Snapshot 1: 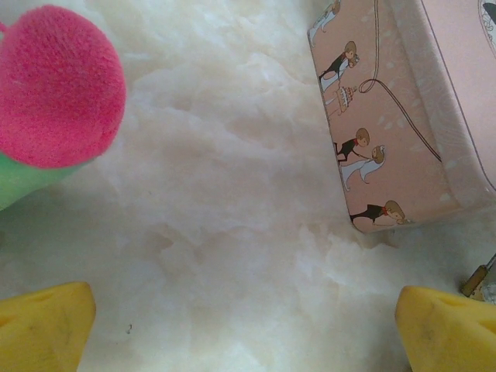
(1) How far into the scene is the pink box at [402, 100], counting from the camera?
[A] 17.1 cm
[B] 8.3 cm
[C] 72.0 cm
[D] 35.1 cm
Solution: A
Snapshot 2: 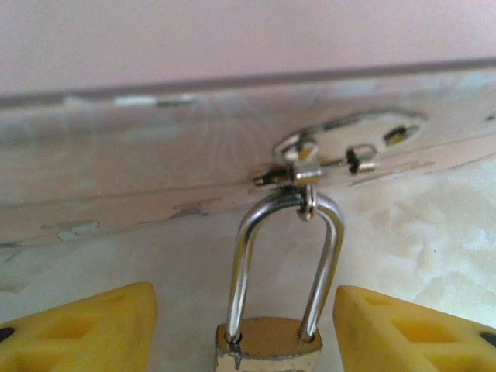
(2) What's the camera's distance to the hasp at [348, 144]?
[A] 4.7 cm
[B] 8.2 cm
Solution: A
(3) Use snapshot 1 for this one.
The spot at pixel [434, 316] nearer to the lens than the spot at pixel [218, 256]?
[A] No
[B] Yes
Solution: B
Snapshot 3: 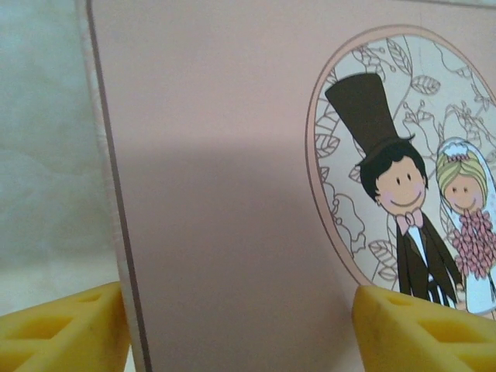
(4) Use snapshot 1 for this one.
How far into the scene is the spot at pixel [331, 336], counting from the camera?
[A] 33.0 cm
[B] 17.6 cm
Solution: B
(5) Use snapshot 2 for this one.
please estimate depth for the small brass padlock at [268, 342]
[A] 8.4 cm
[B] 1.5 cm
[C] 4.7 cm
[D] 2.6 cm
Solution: A
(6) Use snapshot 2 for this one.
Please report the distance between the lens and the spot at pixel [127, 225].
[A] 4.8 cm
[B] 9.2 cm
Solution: B
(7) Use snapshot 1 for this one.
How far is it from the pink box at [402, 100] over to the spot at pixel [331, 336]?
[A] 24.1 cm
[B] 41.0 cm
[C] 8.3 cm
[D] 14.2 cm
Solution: D
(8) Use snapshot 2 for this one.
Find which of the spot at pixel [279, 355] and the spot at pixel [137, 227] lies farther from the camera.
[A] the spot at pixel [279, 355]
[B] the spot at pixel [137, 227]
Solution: B
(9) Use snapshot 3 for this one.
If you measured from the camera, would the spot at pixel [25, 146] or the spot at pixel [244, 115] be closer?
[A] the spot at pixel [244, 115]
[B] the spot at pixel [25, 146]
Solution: A
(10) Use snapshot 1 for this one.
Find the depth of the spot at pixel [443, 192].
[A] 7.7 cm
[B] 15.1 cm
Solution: B
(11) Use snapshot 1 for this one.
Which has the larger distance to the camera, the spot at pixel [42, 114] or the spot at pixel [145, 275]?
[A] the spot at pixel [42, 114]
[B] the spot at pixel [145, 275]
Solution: B
